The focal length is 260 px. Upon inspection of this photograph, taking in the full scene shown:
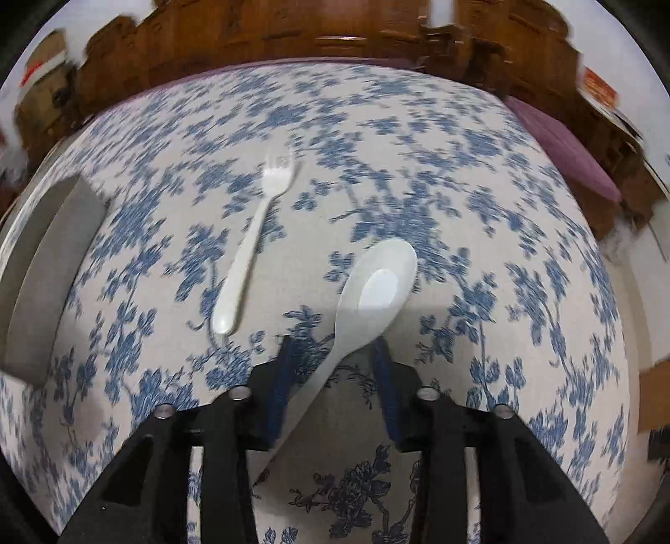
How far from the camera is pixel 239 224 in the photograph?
0.168m

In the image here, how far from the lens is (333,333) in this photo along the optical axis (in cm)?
13.3

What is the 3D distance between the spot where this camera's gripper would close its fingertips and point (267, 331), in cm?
3.8

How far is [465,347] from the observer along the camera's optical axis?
12.8 cm

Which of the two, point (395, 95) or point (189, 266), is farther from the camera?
point (395, 95)

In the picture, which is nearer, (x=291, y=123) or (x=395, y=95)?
(x=291, y=123)

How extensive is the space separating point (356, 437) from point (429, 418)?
56 mm

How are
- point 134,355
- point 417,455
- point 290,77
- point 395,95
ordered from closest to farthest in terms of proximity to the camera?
1. point 417,455
2. point 134,355
3. point 395,95
4. point 290,77

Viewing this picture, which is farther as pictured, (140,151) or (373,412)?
(140,151)

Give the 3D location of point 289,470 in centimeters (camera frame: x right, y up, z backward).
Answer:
(-2.1, -9.1, -9.9)

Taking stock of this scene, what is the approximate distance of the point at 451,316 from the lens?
13.7cm

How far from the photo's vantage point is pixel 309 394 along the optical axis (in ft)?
0.388

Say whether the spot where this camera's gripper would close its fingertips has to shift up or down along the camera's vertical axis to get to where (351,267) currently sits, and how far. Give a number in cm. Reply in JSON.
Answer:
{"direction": "up", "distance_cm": 4.5}

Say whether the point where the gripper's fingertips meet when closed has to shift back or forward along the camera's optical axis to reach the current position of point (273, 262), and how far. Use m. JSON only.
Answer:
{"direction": "forward", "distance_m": 0.024}

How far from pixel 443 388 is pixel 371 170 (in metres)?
0.169

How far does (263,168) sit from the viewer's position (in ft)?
0.651

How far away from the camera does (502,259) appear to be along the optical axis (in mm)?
157

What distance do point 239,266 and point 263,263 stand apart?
0.049ft

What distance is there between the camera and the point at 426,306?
14.0cm

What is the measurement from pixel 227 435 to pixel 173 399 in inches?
3.27

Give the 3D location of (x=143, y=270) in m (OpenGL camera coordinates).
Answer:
(-0.138, 0.008, -0.151)

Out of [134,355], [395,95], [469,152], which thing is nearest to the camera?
[134,355]

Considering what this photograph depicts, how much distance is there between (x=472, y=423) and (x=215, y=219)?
192mm

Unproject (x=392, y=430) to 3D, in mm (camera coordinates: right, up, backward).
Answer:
(18, -44, -66)

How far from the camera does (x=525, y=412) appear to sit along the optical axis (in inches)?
4.21

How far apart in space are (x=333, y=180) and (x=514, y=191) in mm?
177

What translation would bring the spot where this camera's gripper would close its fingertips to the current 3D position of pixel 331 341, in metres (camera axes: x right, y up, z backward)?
(-0.002, 0.006, -0.002)
